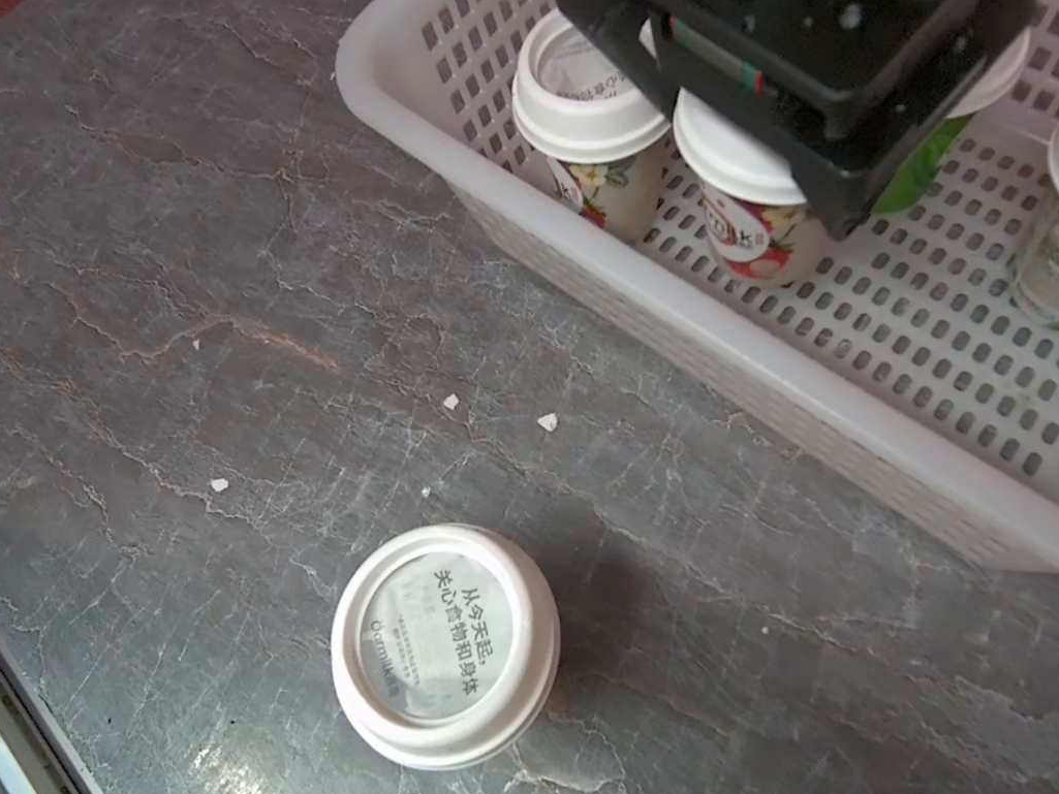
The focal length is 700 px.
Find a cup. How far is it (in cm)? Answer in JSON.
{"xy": [593, 126], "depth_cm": 27.6}
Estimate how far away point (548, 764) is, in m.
0.268
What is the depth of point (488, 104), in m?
0.326
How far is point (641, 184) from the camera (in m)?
0.315
